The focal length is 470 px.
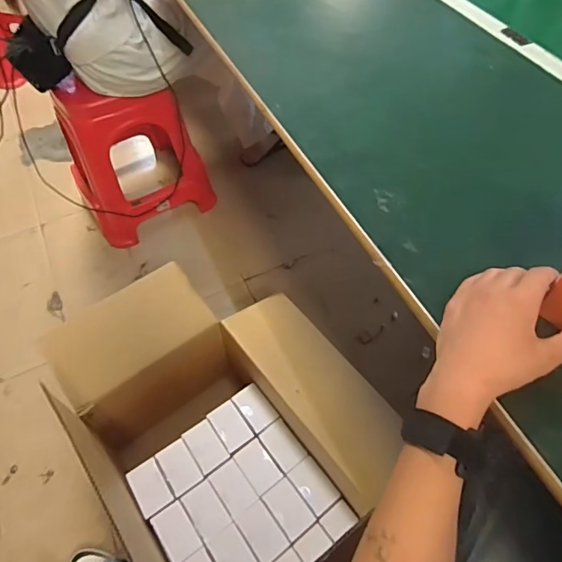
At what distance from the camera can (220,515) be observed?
0.905 m

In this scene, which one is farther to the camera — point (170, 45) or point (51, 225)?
point (51, 225)

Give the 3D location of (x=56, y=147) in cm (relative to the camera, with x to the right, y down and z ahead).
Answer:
(-79.9, -48.1, 166.6)

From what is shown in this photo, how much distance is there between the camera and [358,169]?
21.66 inches

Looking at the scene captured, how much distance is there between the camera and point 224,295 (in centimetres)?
130.9

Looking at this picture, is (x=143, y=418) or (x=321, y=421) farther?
(x=143, y=418)

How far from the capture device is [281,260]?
1.369 metres

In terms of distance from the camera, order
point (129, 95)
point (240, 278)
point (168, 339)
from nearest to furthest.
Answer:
1. point (168, 339)
2. point (129, 95)
3. point (240, 278)

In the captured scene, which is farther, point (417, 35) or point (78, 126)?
point (78, 126)

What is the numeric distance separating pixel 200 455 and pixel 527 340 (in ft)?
2.470

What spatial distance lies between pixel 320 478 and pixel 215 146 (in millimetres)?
1145

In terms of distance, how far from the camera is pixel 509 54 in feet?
2.192

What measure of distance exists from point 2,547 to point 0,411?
30.0 cm

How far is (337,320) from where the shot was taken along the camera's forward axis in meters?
1.244

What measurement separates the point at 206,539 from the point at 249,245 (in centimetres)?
77.0

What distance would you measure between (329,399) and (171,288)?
0.388 m

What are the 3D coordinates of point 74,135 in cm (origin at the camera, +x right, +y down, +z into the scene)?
(-52.4, -37.1, 118.6)

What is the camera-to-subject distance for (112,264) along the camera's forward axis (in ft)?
4.439

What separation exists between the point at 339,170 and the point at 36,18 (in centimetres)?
87.2

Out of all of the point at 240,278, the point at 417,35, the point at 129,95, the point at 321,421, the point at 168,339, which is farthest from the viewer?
the point at 240,278

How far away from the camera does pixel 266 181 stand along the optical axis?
1544 mm

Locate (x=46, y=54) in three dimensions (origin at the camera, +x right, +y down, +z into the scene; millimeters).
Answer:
(-536, -521, 1059)

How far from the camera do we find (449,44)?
2.235 feet
